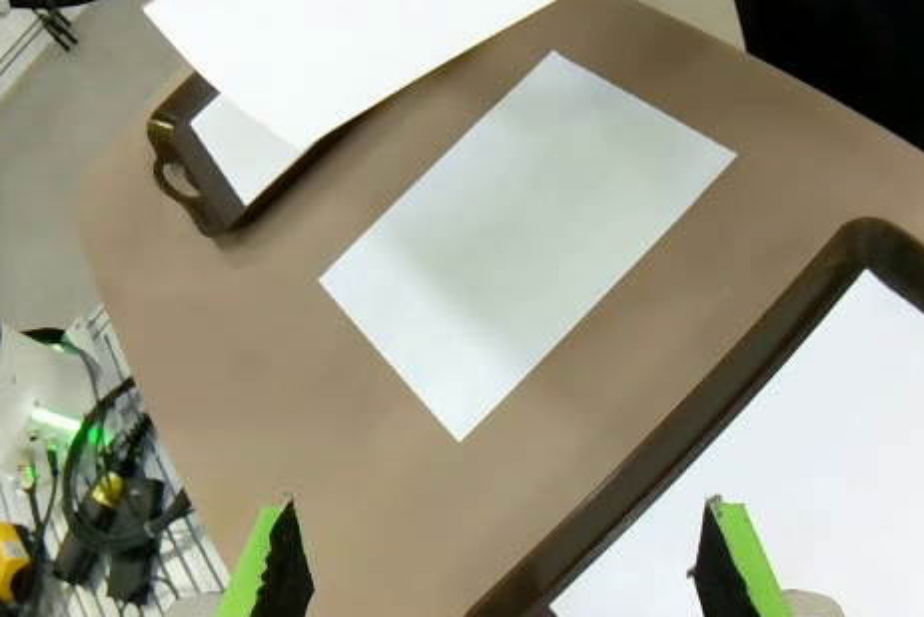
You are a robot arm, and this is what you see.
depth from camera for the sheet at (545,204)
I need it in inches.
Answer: 22.0 inches.
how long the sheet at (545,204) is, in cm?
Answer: 29.1 centimetres.
